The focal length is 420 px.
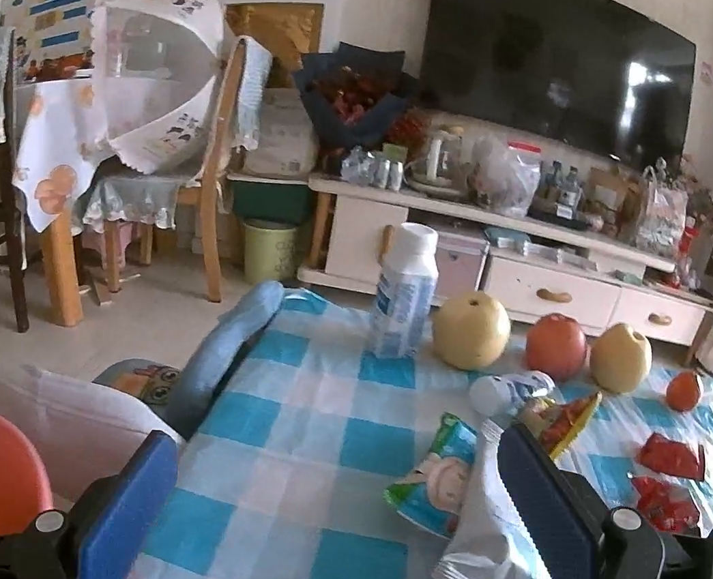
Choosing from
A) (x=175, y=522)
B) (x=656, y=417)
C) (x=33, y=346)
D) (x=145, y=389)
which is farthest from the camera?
(x=33, y=346)

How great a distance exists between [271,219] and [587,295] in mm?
1213

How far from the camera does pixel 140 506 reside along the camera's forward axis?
0.078 meters

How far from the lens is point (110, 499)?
6.9 cm

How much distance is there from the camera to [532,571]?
7.03 inches

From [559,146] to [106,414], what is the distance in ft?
5.651

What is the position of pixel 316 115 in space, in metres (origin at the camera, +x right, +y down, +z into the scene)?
(-0.130, -0.600, 1.351)

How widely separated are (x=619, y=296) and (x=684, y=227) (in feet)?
1.416

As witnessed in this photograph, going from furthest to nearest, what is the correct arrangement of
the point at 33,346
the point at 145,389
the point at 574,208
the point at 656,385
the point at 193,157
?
the point at 574,208, the point at 193,157, the point at 33,346, the point at 145,389, the point at 656,385

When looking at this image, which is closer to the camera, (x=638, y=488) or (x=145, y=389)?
(x=638, y=488)

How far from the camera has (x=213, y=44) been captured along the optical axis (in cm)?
104.0

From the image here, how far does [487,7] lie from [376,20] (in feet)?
1.423

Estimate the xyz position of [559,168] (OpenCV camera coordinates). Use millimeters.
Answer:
(813, -495, 1494)

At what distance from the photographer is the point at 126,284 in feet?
4.742

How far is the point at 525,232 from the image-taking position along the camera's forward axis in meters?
1.449

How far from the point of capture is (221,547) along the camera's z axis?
0.200 metres

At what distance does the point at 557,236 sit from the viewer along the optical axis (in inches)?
53.45

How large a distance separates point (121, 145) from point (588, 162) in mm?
1691

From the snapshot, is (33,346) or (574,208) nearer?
(33,346)

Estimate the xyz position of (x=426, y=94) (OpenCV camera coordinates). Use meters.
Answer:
(0.267, -0.740, 1.451)

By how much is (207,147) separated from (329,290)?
67.2cm

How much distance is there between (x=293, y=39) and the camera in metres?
1.435

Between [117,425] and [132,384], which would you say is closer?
[117,425]
